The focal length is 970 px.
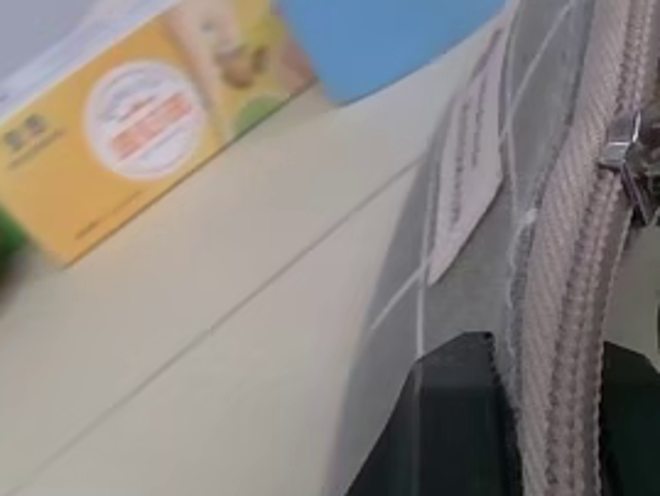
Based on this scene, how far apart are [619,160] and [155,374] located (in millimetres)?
234

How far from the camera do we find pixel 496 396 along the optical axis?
0.07m

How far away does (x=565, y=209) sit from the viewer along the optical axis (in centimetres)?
7.7

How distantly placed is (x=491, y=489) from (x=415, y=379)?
13mm

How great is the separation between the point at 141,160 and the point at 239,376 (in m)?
0.16

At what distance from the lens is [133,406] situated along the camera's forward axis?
0.936ft

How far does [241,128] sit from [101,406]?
15.7 cm

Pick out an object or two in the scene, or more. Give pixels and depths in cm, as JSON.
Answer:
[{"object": "grid pouch", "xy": [487, 168], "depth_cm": 12.4}]

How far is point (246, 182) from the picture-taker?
37.8 centimetres

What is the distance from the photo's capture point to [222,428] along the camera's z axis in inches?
9.87

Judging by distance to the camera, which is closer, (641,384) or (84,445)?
(641,384)

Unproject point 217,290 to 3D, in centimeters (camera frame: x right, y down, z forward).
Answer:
(-3.6, 1.4, 31.8)

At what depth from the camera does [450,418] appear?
0.07 meters

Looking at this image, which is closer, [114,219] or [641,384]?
[641,384]

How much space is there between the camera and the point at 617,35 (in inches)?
3.45

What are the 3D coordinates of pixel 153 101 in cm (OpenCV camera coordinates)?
(-6.9, -5.8, 39.7)

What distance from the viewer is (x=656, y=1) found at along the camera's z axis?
3.56 inches
